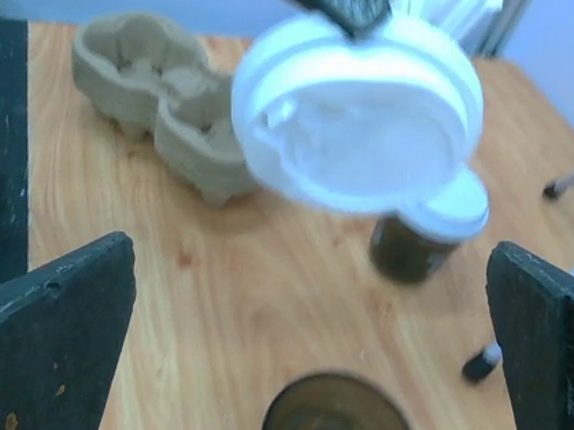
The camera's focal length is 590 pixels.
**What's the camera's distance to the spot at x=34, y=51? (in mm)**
628 millimetres

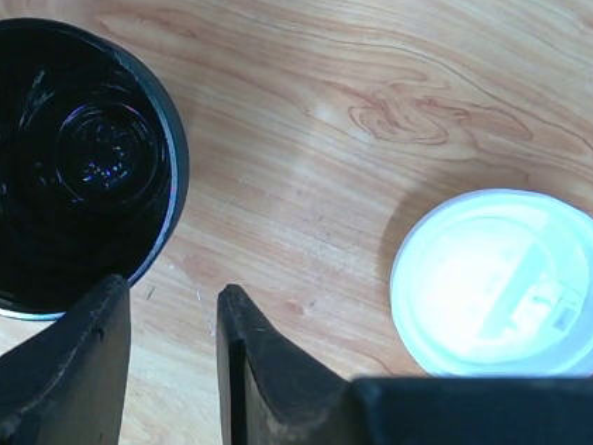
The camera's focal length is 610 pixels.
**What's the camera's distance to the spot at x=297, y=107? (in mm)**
285 millimetres

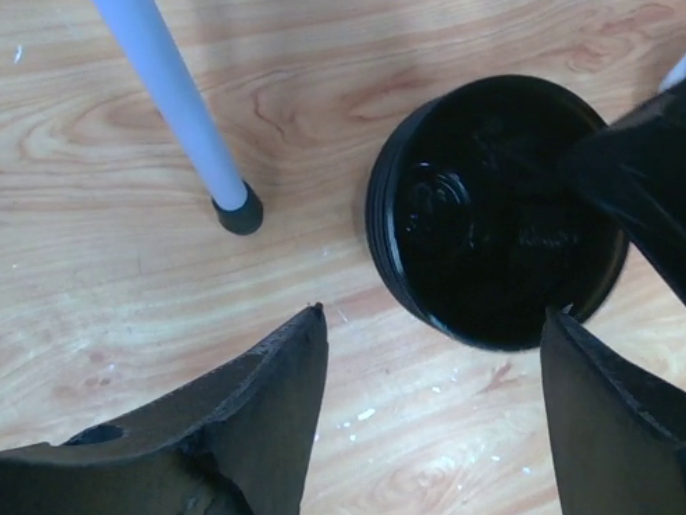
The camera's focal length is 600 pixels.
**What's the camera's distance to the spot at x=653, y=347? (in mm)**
338 millimetres

